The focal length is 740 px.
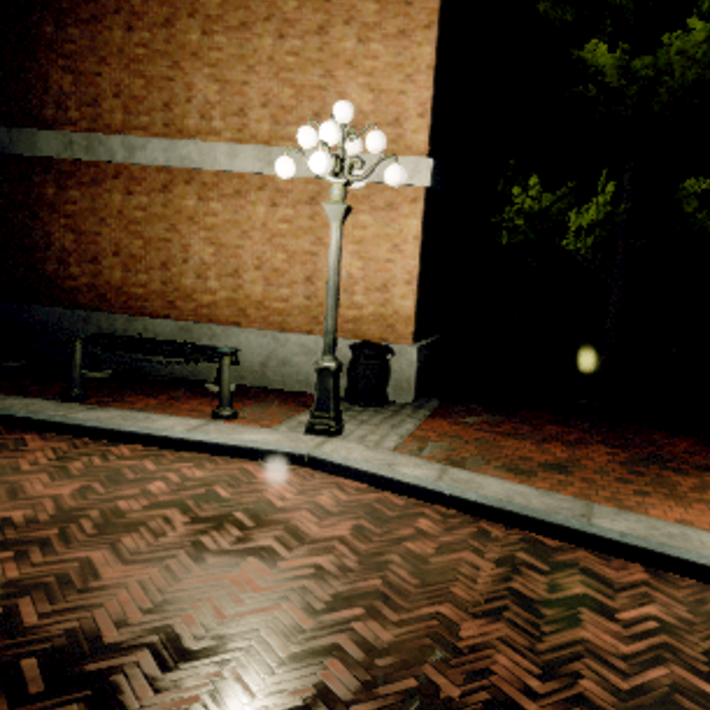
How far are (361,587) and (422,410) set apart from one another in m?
5.59

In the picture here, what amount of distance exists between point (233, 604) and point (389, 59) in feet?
27.2

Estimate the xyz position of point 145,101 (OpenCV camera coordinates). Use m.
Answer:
(-2.99, -3.68, 11.81)

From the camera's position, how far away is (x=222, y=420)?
919 cm

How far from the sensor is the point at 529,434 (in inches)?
376

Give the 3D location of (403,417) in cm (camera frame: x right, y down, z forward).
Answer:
(70, 87, 996)

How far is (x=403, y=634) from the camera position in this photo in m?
4.43

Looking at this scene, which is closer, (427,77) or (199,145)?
(427,77)

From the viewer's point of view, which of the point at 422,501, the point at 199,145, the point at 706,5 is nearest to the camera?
the point at 422,501

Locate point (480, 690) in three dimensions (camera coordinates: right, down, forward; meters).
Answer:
(0.68, 1.81, 3.84)

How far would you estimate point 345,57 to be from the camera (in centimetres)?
1086

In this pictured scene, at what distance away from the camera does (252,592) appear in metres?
4.94

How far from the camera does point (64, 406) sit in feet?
31.0

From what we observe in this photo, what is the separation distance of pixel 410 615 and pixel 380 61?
8.33 metres

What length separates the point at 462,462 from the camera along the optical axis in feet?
26.2

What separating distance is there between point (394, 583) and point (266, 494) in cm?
212

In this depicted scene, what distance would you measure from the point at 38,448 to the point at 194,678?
4854mm

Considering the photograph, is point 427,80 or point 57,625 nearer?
point 57,625

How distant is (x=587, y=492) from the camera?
23.3 feet

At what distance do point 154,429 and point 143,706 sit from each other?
5.04m

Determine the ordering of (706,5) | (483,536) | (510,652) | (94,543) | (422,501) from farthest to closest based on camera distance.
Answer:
(706,5) > (422,501) > (483,536) > (94,543) > (510,652)

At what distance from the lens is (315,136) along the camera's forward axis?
844cm

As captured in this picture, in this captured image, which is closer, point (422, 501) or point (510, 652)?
point (510, 652)
